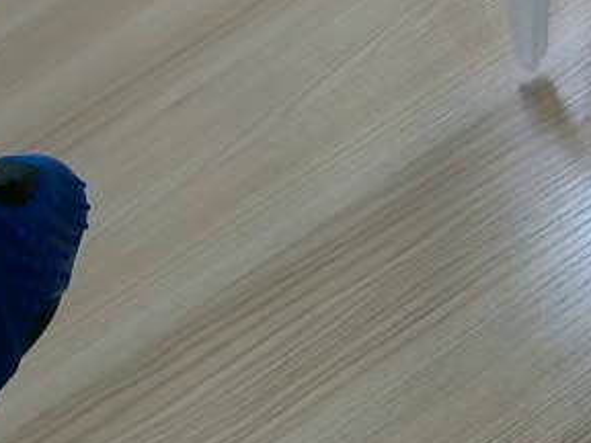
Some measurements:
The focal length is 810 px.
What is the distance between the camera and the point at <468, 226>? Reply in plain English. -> From where the picture was taken, the point at <468, 226> is about 345 mm away.
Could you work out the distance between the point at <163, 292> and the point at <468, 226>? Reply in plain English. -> Taking depth into account, the point at <163, 292> and the point at <468, 226> are 149 mm apart.
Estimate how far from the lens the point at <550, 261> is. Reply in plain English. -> Looking through the camera, the point at <550, 261> is about 321 mm away.
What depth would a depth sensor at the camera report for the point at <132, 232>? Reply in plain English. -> Measured from the camera, the point at <132, 232> is 425 mm away.
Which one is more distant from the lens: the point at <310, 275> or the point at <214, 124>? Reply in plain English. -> Given the point at <310, 275> and the point at <214, 124>, the farther one from the lens is the point at <214, 124>.
